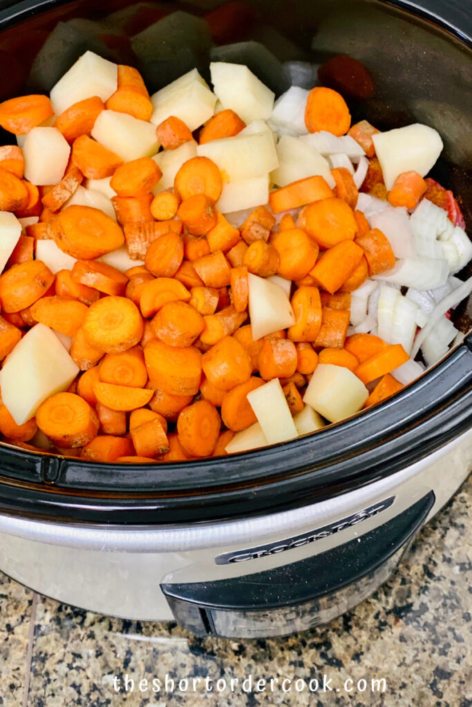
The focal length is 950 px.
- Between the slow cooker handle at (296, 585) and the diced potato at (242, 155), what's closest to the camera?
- The slow cooker handle.
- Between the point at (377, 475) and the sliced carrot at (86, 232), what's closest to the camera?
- The point at (377, 475).
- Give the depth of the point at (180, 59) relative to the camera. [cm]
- About 54.6 centimeters.
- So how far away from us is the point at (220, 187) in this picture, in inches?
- About 20.3 inches.
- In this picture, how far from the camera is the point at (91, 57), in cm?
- About 52.8 centimeters.
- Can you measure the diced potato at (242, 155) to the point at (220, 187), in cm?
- About 2.1 centimeters.
